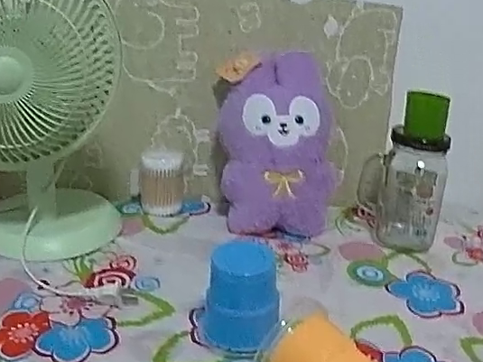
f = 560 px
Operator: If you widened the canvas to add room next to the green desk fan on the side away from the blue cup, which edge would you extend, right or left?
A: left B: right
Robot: A: left
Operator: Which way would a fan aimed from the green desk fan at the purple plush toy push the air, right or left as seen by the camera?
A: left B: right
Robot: B: right
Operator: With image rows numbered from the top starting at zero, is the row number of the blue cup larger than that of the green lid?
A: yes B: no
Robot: A: yes
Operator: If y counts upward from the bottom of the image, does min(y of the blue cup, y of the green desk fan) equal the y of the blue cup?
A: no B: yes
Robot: B: yes
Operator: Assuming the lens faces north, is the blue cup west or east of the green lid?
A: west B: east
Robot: A: west
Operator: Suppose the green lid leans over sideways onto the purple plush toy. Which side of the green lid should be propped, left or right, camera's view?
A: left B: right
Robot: A: left
